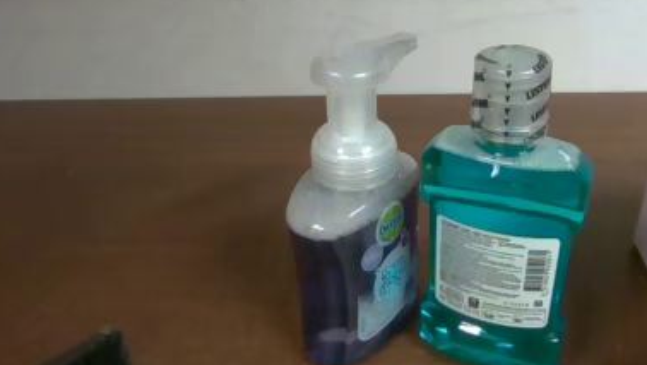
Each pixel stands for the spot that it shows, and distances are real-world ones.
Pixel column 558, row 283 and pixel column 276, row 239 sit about 22.2 cm from each other.
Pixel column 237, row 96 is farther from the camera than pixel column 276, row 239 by 24.2 cm.
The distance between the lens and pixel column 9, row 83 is 69.3 cm.
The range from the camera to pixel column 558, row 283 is 24.8 cm.
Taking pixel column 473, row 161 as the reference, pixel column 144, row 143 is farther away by 34.1 cm.
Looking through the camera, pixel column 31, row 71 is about 68.1 cm away.
